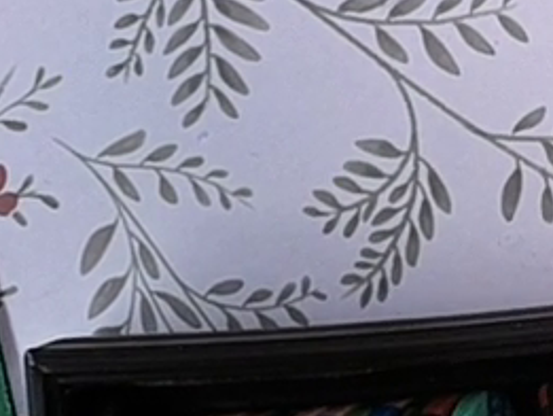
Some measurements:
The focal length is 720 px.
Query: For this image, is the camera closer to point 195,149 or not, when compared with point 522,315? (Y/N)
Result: N
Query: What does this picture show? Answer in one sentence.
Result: It shows a pale surface printed with grey leafy branches, with the edge of a black object across the bottom.
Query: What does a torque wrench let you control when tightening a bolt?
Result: How much turning force is applied
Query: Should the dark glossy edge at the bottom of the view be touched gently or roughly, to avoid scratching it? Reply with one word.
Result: Gently
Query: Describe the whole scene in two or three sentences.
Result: A pale, slightly lilac surface decorated with grey leaf sprigs fills most of the view, with a bit of red at the left edge. A shiny black edge runs along the bottom, and some colourful blurry patches show beneath it. There is also a bit of green in the lower left corner.
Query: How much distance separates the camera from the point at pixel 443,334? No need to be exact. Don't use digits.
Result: one hundred two millimetres
